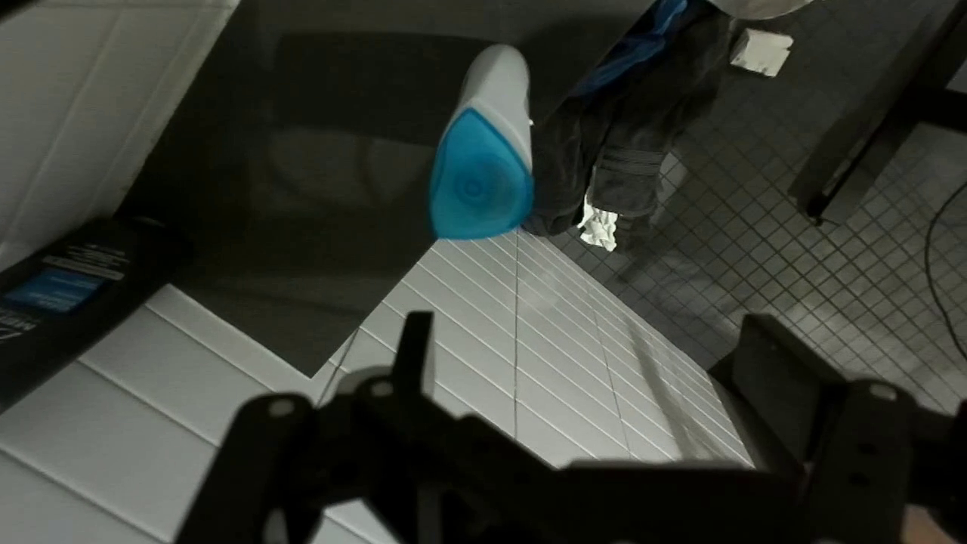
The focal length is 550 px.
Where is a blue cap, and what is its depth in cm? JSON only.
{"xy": [481, 182], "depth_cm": 20.2}
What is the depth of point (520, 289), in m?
1.096
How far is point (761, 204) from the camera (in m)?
1.427
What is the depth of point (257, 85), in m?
0.391
